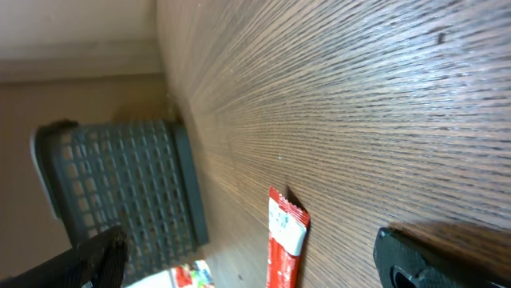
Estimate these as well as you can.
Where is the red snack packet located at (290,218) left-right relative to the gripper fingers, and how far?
Approximately 1 in to the right.
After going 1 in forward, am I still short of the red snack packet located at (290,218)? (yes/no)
yes
